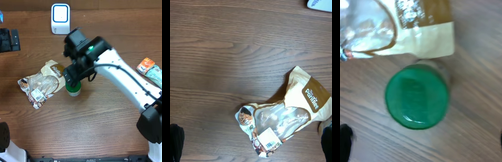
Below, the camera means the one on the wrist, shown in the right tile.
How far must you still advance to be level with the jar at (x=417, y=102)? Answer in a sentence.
Along the gripper's pointing direction, the jar at (x=417, y=102) lies ahead of the fingertips by 0.054m.

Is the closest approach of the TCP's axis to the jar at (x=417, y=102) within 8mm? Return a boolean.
False

